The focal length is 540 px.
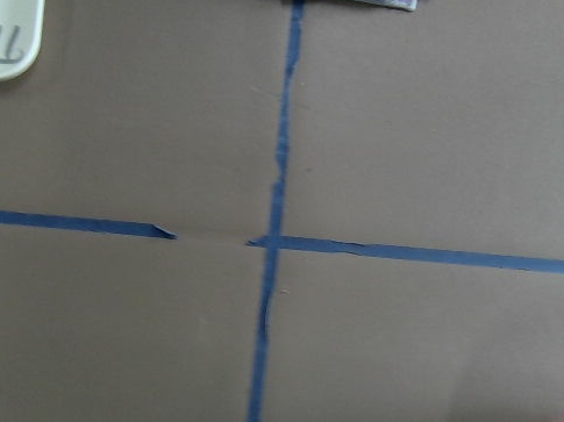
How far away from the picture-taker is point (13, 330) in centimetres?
38.3

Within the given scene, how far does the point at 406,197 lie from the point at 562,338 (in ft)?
0.52

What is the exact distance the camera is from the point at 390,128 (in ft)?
1.40

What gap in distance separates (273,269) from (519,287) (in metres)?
0.19

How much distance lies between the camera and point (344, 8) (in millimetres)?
436

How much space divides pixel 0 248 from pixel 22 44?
158 mm

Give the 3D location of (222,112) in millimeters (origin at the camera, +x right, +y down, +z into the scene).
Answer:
(-46, -76, 417)

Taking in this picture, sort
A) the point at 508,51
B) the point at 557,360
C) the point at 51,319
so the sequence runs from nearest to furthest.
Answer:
the point at 51,319 → the point at 557,360 → the point at 508,51

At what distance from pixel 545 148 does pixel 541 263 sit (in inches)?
3.55

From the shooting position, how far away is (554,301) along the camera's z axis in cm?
41.7

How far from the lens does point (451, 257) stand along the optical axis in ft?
1.36

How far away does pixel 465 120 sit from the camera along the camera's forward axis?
1.413 feet

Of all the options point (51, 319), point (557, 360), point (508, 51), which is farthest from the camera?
point (508, 51)

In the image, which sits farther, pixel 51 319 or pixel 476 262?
pixel 476 262

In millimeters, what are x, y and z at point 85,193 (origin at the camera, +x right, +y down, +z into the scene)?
(-148, -13, 400)

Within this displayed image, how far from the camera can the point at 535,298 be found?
417mm

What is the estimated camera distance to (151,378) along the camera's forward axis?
1.267ft

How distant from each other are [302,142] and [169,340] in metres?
0.18

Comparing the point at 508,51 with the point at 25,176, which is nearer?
the point at 25,176

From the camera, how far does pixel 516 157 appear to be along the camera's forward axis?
0.43m

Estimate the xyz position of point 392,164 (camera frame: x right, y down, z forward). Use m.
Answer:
(0.085, -0.036, 0.422)

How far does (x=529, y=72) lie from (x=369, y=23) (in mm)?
133
